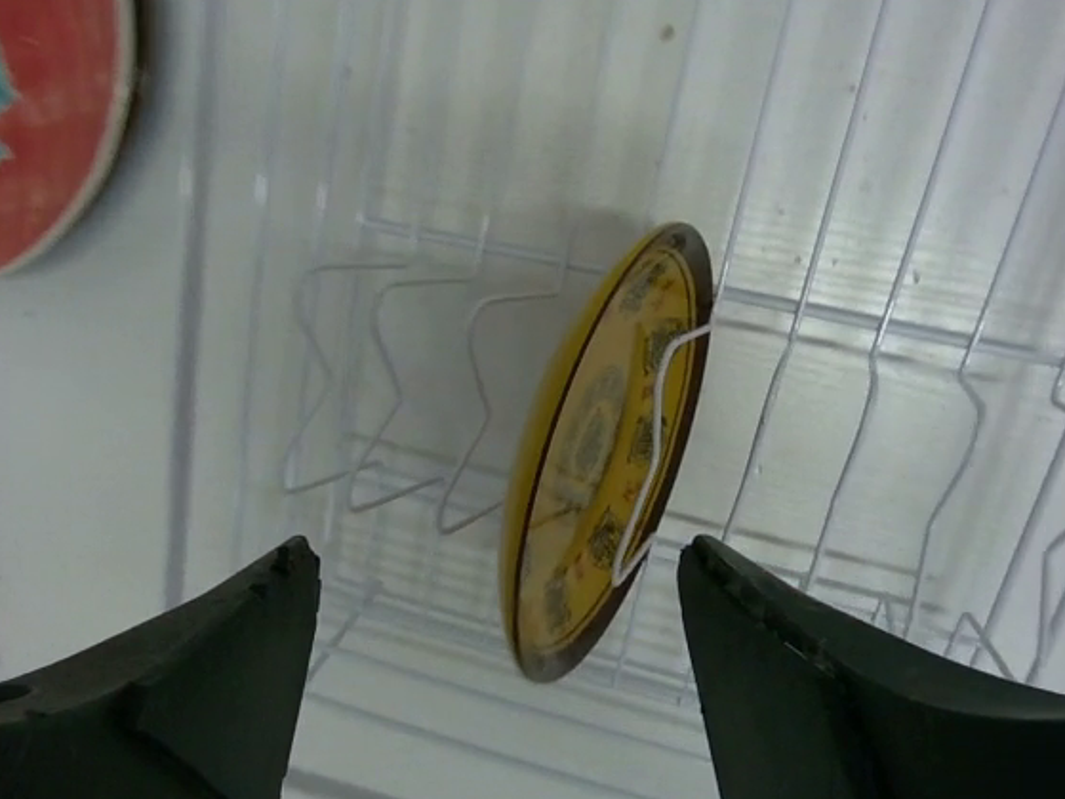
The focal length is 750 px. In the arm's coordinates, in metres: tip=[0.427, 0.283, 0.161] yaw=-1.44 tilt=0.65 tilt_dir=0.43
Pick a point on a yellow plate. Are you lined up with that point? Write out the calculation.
Yellow plate: pixel (583, 449)
Going straight down, the gripper lands at: (525, 505)
Gap right in the picture ≈ 0.006 m
Gap up in the picture ≈ -0.003 m
Picture right, in the arm's axes = (cos(yaw), sin(yaw)) = (cos(-1.44), sin(-1.44)) = (0.130, -0.991)
Picture up, in the arm's axes = (-sin(yaw), cos(yaw)) = (0.991, 0.130)
Move = gap right × picture right + gap up × picture up = 0.006 × (0.130, -0.991) + (-0.003) × (0.991, 0.130) = (-0.002, -0.006) m
Target = tip + move = (0.427, 0.283) + (-0.002, -0.006) = (0.425, 0.277) m
Length of the move = √((-0.002)² + (-0.006)²) = 0.006 m
Lined up (within 0.02 m)? 0.006 < 0.02, so yes
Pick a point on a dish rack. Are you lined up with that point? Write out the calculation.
Dish rack: pixel (881, 143)
Going straight down, the gripper lands at: (525, 505)
Gap right in the picture ≈ 0.104 m
Gap up in the picture ≈ 0.098 m
Picture right, in the arm's axes = (cos(yaw), sin(yaw)) = (cos(-1.44), sin(-1.44)) = (0.130, -0.991)
Picture up, in the arm's axes = (-sin(yaw), cos(yaw)) = (0.991, 0.130)
Move = gap right × picture right + gap up × picture up = 0.104 × (0.130, -0.991) + 0.098 × (0.991, 0.130) = (0.111, -0.090) m
Target = tip + move = (0.427, 0.283) + (0.111, -0.090) = (0.538, 0.193) m
Length of the move = √(0.111² + (-0.090)²) = 0.143 m
Lined up (within 0.02 m)? 0.143 ≥ 0.02, so no
